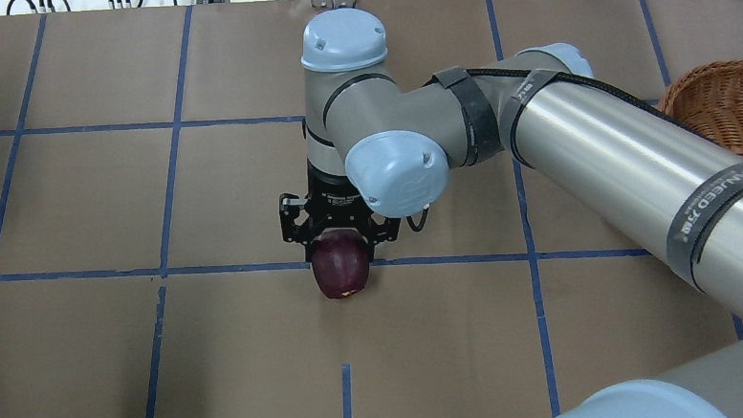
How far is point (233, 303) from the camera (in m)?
0.870
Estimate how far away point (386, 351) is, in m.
0.832
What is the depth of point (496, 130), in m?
0.555
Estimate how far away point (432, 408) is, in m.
0.799
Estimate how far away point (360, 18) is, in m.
0.593
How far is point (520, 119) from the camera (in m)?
0.527
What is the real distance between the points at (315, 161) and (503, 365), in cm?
34.7
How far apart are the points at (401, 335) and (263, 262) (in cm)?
20.9
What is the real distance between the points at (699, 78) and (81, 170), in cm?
87.0
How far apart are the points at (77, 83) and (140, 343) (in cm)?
45.0
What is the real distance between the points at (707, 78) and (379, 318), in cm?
54.9
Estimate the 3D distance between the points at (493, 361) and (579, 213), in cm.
24.3
